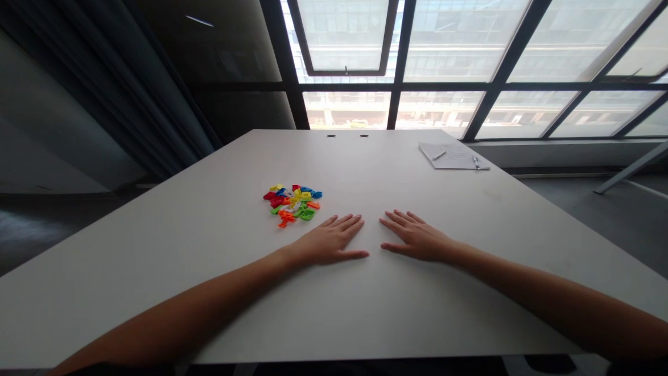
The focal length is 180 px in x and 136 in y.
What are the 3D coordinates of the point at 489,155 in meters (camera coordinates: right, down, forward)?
(1.438, -0.395, 1.446)

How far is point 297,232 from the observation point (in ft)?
1.49

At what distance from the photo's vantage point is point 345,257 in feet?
1.16

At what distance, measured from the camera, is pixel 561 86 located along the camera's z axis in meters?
1.31

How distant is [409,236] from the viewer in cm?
34.7

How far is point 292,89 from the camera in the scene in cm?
146.0

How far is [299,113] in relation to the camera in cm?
159.4

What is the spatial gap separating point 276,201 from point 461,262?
1.546 ft

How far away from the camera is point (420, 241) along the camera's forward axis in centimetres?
32.9

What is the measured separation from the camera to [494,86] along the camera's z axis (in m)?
1.23

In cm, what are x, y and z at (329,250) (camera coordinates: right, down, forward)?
(-0.6, 16.1, 35.2)

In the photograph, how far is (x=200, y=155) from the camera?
1.74 metres

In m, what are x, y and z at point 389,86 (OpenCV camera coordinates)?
(0.440, -1.050, 1.314)
